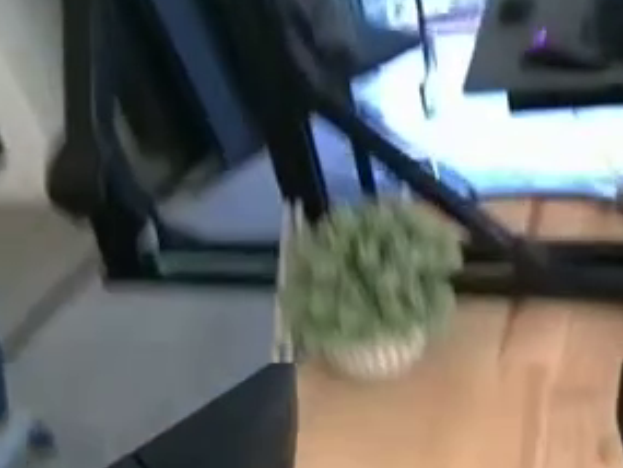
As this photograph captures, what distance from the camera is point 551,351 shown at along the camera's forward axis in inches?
23.27

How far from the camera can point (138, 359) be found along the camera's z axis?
2.143 metres

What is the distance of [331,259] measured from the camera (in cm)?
56.0

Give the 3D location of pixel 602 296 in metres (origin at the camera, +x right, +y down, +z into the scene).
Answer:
(0.269, 0.057, 0.625)

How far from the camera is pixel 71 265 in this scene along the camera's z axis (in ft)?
8.950

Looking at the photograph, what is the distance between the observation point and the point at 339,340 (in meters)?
0.560

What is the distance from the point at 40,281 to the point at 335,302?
2355 mm

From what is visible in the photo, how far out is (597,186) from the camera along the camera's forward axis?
78.3 cm

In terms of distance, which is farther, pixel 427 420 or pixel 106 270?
pixel 106 270

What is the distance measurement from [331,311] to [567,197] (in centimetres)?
37.2

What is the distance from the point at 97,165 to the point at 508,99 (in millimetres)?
527

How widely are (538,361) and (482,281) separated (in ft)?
0.371

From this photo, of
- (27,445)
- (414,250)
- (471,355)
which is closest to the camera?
(414,250)

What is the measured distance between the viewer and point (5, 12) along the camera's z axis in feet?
9.596

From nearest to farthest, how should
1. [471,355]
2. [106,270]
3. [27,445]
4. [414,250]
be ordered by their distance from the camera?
[414,250] < [471,355] < [106,270] < [27,445]

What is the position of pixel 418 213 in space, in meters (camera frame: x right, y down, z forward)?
(0.091, -0.017, 0.589)

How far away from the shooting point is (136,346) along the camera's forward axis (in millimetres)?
2200

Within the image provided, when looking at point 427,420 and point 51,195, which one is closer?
point 427,420

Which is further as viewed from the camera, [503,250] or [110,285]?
[110,285]

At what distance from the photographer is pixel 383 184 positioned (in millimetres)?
645

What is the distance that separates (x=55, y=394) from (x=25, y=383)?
135 mm

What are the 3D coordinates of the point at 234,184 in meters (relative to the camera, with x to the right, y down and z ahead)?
(-0.311, -0.205, 3.083)

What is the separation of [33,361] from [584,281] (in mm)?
1995
